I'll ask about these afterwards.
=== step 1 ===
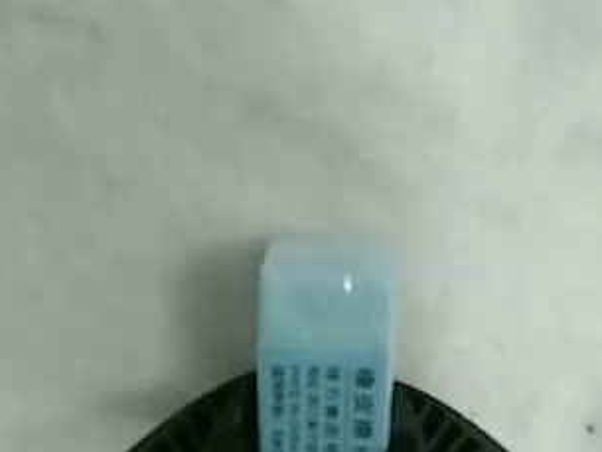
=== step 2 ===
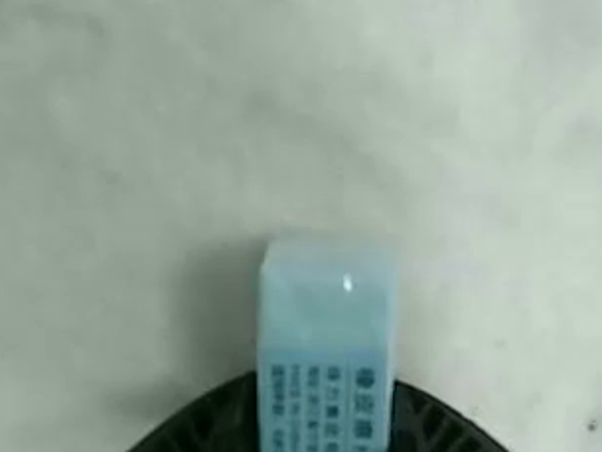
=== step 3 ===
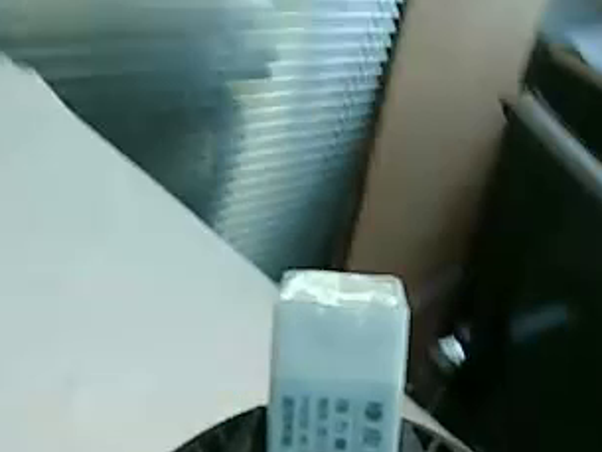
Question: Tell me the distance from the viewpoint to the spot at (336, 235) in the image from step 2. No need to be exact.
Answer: 141 millimetres

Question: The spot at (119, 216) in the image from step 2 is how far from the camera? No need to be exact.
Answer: 141 millimetres

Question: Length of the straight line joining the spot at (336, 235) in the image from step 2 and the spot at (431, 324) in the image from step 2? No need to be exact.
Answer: 21 millimetres

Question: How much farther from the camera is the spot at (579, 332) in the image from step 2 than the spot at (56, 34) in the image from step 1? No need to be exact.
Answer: 24 millimetres

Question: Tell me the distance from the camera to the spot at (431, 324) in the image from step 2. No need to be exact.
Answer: 143 millimetres

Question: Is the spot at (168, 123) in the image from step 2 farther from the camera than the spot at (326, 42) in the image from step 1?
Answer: Yep

